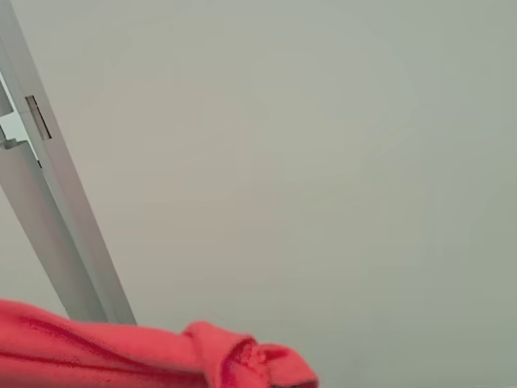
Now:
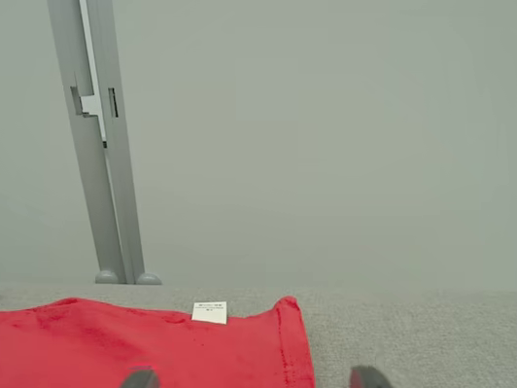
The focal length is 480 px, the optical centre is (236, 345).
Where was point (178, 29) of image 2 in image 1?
out of view
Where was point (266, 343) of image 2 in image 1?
out of view
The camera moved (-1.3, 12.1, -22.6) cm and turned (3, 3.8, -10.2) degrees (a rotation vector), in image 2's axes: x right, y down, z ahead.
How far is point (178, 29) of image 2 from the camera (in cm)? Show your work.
Same point in image 1: out of view, so can't triangulate
Depth by eye ≈ 58.8 cm
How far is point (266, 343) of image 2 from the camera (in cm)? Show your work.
Same point in image 1: out of view, so can't triangulate
Depth by eye ≈ 32.2 cm
